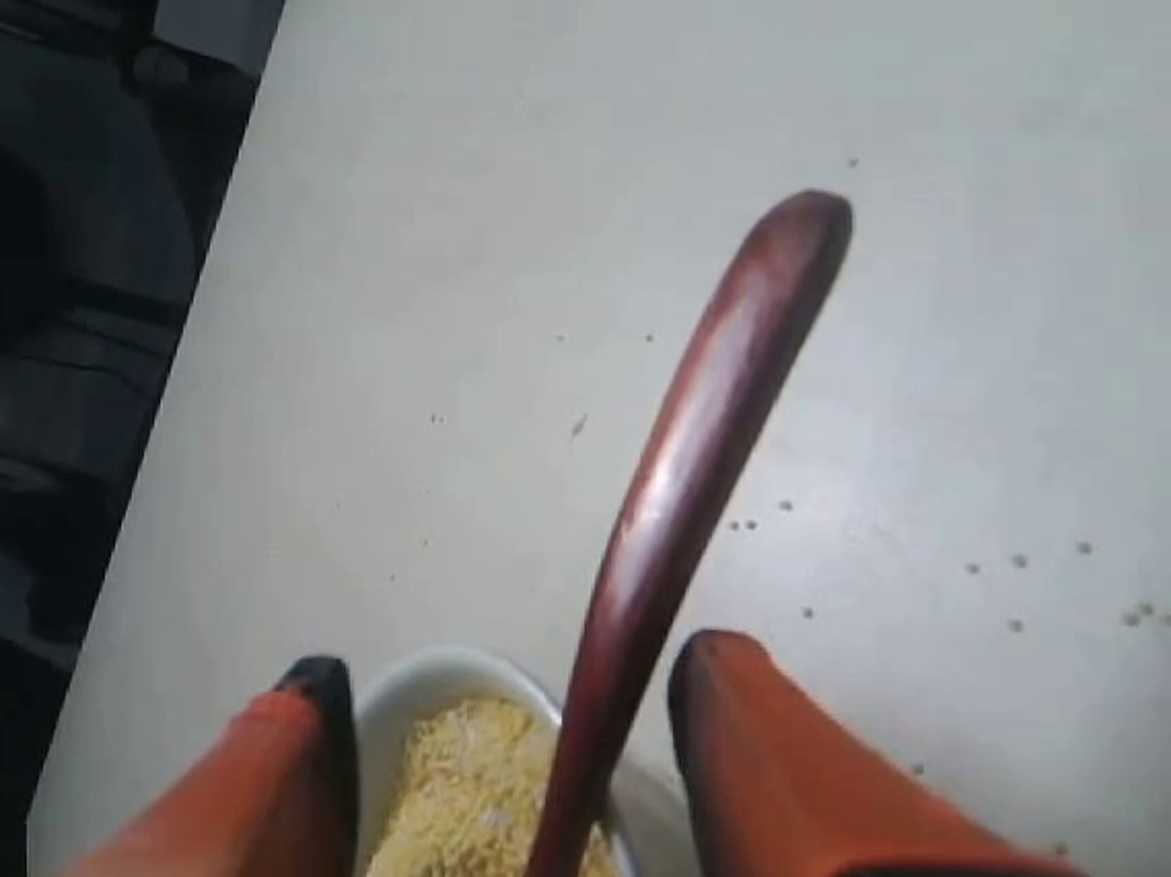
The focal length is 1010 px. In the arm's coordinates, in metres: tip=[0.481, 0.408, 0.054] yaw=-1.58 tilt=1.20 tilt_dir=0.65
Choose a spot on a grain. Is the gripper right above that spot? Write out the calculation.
Grain: at (441, 875)
Spot straight below the gripper: (915, 793)
Offset right in the image ≈ -0.063 m
Offset up in the image ≈ -0.010 m
Image right, in the arm's axes = (cos(yaw), sin(yaw)) = (cos(-1.58), sin(-1.58)) = (-0.009, -1.000)
Image up, in the arm's axes = (-sin(yaw), cos(yaw)) = (1.000, -0.009)
Move = offset right × image right + offset up × image up = -0.063 × (-0.009, -1.000) + (-0.010) × (1.000, -0.009) = (-0.009, 0.063) m
Goal = tip + move = (0.481, 0.408) + (-0.009, 0.063) = (0.472, 0.471) m
Distance to move = √((-0.009)² + 0.063²) = 0.064 m
Lined up (within 0.02 m)? 0.064 ≥ 0.02, so no
